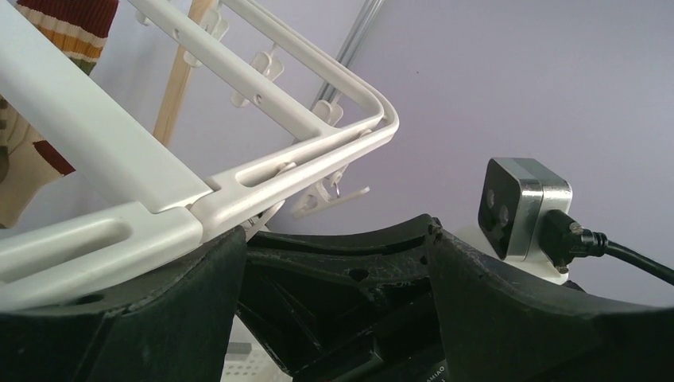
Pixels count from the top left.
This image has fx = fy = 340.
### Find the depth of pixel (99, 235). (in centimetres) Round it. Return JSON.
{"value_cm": 10}

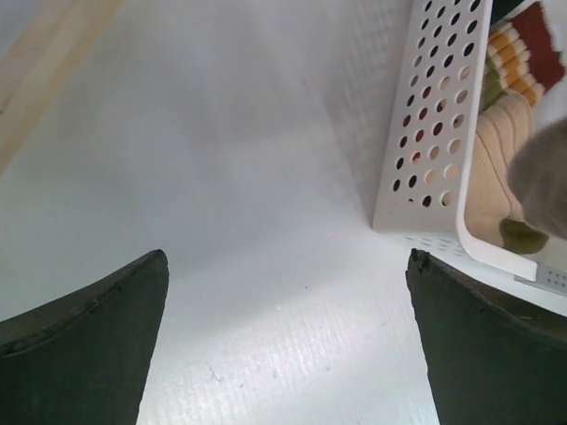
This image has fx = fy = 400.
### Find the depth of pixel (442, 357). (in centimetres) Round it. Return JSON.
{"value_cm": 11}

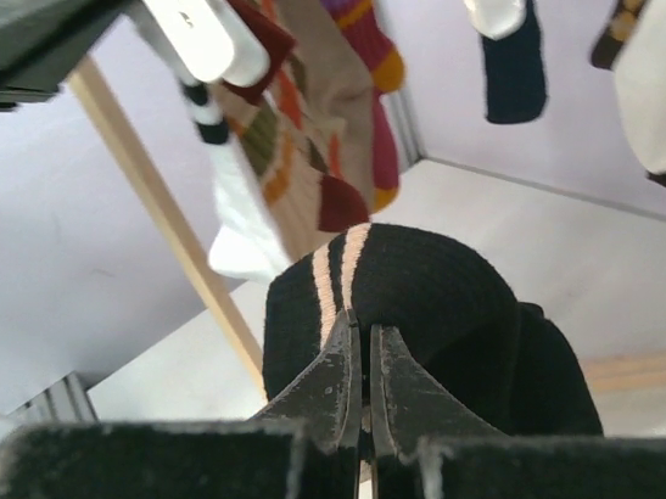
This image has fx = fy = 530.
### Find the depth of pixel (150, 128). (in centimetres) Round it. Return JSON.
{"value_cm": 79}

